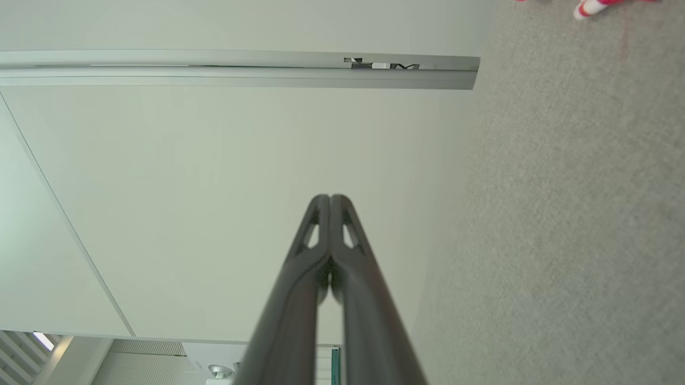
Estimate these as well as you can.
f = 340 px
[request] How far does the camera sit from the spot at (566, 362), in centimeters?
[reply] Approximately 20.1cm
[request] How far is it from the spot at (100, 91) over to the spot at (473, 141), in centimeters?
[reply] Approximately 74.4cm
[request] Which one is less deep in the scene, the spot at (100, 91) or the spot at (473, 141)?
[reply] The spot at (473, 141)
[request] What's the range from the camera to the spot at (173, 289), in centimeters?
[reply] Approximately 109.1cm
